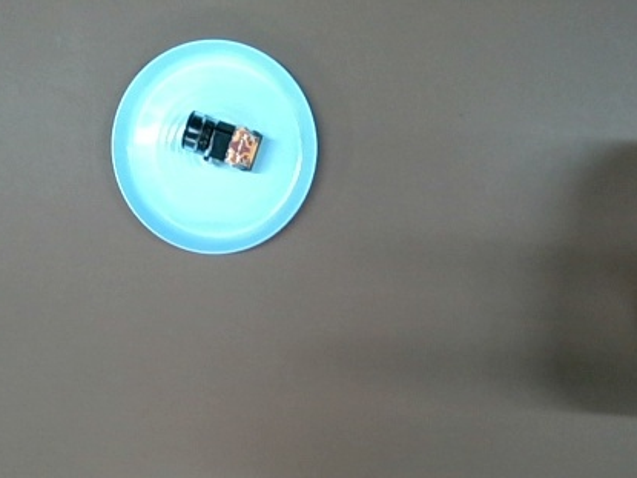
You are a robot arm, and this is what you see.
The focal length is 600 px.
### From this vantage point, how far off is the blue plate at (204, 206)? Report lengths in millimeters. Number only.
556

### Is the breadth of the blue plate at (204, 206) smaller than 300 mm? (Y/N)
Y.

